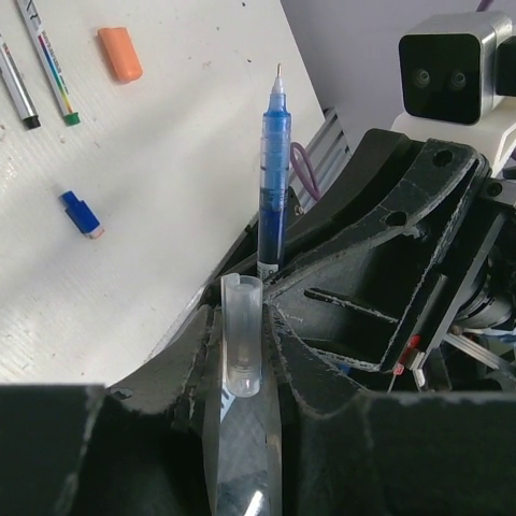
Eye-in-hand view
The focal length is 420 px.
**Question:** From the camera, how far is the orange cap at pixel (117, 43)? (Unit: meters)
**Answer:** Roughly 0.341 m from the viewpoint.

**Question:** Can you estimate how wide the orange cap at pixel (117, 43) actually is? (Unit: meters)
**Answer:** The orange cap at pixel (117, 43): about 0.022 m.

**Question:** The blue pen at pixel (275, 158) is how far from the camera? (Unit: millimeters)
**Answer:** 136 mm or so.

